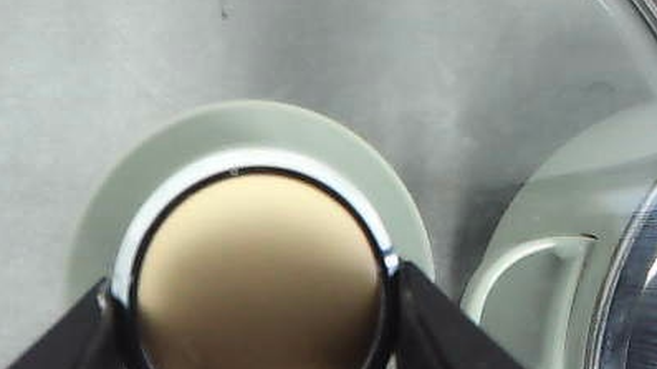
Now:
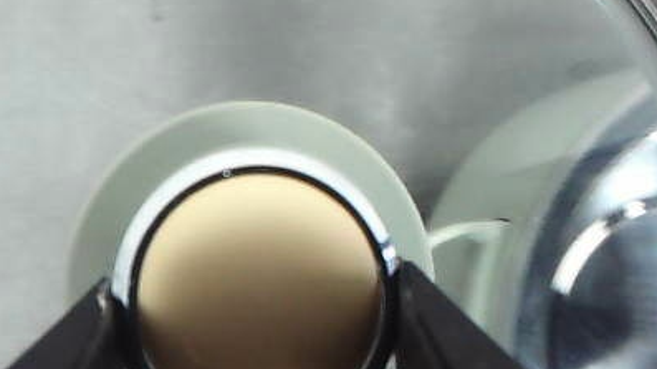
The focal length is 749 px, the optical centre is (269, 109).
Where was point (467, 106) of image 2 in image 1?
[529, 120]
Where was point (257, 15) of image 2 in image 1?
[321, 19]
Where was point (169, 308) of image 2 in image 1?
moved
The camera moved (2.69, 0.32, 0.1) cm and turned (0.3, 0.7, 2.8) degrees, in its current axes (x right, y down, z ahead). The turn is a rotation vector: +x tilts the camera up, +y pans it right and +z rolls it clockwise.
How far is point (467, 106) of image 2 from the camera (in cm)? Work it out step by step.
Match in image 1: (529, 120)
Lens distortion: small
With the camera's turn undone = (529, 120) rotated by (-0.3, -0.7, -2.8) degrees = (519, 111)
Parallax in x = 519 − 467 = 52 px
Pixels from centre = 519 − 269 = 250 px
Depth = (focal length × move right − pixels from centre × move ahead) / parallax = (749 × 2.69 − 250 × 0.1) / 52 = (2014.81 − 25) / 52 = 1989.81 / 52 = 38.3 cm
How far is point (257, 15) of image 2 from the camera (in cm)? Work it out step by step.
Match in image 1: (321, 19)
Lens distortion: small
With the camera's turn undone = (321, 19) rotated by (-0.3, -0.7, -2.8) degrees = (307, 21)
Parallax in x = 307 − 257 = 50 px
Pixels from centre = 307 − 269 = 38 px
Depth = (focal length × move right − pixels from centre × move ahead) / parallax = (749 × 2.69 − 38 × 0.1) / 50 = (2014.81 − 3.8) / 50 = 2011.01 / 50 = 40.2 cm
